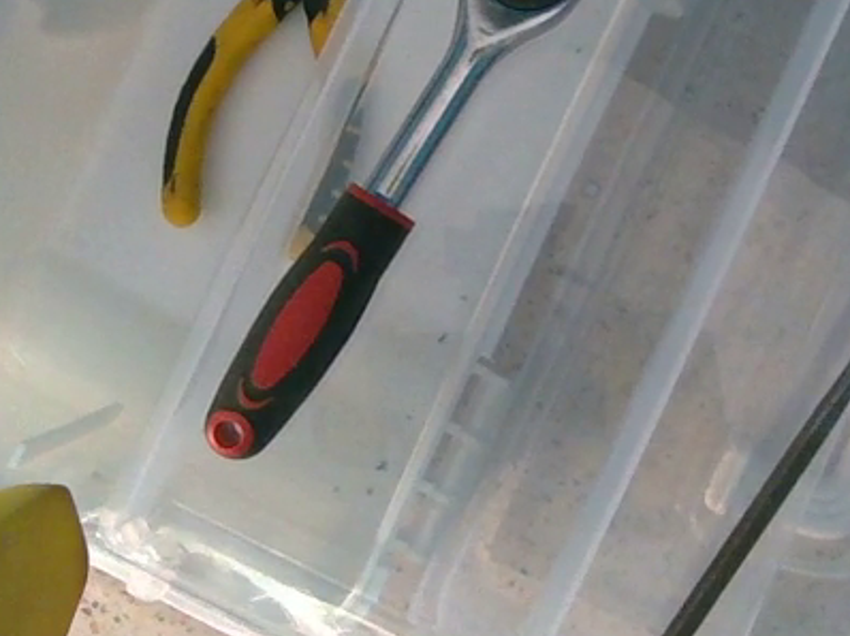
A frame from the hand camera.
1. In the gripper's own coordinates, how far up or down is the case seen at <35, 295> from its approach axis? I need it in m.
0.072 m down
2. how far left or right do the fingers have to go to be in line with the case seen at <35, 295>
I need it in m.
0.150 m left
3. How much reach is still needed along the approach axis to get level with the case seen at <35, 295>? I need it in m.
0.165 m
